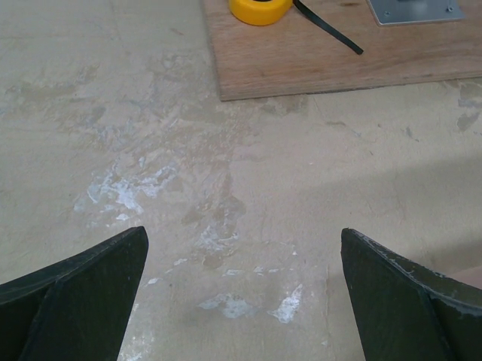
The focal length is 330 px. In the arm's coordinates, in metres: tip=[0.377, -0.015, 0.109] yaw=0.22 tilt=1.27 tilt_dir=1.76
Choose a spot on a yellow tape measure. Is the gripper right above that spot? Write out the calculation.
Yellow tape measure: at (255, 14)
Going straight down, the gripper lands at: (236, 270)
Gap right in the image: about 0.010 m
Gap up in the image: about 0.222 m
Image right, in the arm's axes = (cos(yaw), sin(yaw)) = (cos(0.22), sin(0.22)) = (0.976, 0.218)
Image up, in the arm's axes = (-sin(yaw), cos(yaw)) = (-0.218, 0.976)
Move = gap right * image right + gap up * image up = 0.010 * (0.976, 0.218) + 0.222 * (-0.218, 0.976) = (-0.039, 0.219) m
Goal = tip + move = (0.377, -0.015) + (-0.039, 0.219) = (0.338, 0.204) m
Distance to move = sqrt((-0.039)^2 + 0.219^2) = 0.222 m
Lined up (within 0.02 m)? 0.222 >= 0.02, so no
